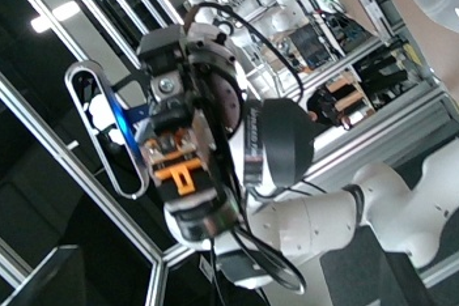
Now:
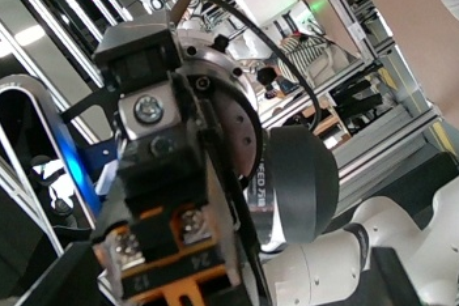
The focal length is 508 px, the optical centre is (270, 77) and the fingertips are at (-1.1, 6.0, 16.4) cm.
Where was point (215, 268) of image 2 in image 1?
[195, 160]
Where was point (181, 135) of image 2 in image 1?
[182, 98]
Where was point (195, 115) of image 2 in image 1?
[192, 88]
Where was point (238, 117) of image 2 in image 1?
[227, 90]
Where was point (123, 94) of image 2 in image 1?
[153, 76]
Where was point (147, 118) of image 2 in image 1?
[165, 89]
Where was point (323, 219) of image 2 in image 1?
[301, 167]
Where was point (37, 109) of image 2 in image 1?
[101, 86]
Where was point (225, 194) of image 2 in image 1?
[213, 135]
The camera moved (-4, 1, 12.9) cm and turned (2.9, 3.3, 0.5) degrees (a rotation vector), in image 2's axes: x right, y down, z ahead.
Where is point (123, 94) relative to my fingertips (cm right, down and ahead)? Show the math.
In image 1: (153, 76)
Lens distortion: small
Corrected for the turn = (153, 76) rotated by (-2.9, -3.3, -0.5) degrees = (122, 103)
Disparity in y = 103 - 94 = 9 px, too small to triangulate
Depth ≈ 15.7 cm
Right of the camera = (x - centre x) * depth / focal length = (123 - 270) * 15.7 / 508 = -4.5 cm
Down from the camera = (y - centre y) * depth / focal length = (94 - 77) * 15.7 / 508 = 0.5 cm
From the fingertips = (right, down, depth) - fingertips = (-4.5, 0.5, 15.7) - (-1.1, 6.0, 16.4) = (-3.4, -5.5, -0.7) cm
Would the fingertips close on that exact spot? no
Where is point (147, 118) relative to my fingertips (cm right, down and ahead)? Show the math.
In image 1: (165, 89)
Lens distortion: small, but the point shifts too little to triangulate reliably
Depth ≈ 15.2 cm
Right of the camera = (x - centre x) * depth / focal length = (147 - 270) * 15.2 / 508 = -3.7 cm
Down from the camera = (y - centre y) * depth / focal length = (118 - 77) * 15.2 / 508 = 1.2 cm
From the fingertips = (right, down, depth) - fingertips = (-3.7, 1.2, 15.2) - (-1.1, 6.0, 16.4) = (-2.6, -4.8, -1.2) cm
Would the fingertips close on that exact spot? no
